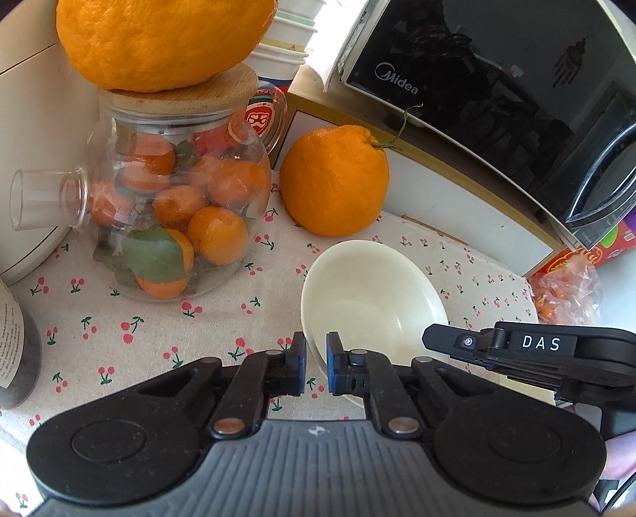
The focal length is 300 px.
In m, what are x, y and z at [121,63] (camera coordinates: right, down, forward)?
(-0.062, -0.066, 0.061)

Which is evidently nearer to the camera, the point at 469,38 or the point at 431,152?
the point at 469,38

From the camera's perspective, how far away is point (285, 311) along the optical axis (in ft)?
0.648

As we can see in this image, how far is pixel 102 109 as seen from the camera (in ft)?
0.292

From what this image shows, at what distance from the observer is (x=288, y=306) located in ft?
0.659

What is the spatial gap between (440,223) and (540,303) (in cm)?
36.0

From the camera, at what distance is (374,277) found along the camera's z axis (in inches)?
7.73

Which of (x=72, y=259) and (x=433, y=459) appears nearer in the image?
(x=433, y=459)

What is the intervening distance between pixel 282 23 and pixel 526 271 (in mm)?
510

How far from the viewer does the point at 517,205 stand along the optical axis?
1.100 ft

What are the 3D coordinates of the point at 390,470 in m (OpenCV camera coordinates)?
(0.014, 0.038, 0.045)

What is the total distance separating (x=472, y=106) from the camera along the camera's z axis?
0.194 m

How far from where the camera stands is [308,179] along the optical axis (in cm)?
21.4

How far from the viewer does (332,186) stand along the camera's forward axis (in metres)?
0.207

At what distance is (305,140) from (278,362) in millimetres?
178

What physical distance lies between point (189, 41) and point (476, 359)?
0.186 m

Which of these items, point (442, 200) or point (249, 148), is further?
point (442, 200)

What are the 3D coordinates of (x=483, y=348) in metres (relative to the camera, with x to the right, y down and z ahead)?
(0.085, 0.039, 0.129)

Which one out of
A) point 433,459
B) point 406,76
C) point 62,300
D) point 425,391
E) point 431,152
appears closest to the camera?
point 433,459

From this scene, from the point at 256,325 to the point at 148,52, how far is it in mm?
159

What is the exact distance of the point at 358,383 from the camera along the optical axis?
0.329 feet

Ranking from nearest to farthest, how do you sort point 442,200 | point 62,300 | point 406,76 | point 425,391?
1. point 425,391
2. point 62,300
3. point 406,76
4. point 442,200

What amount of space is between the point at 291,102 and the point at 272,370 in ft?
0.810
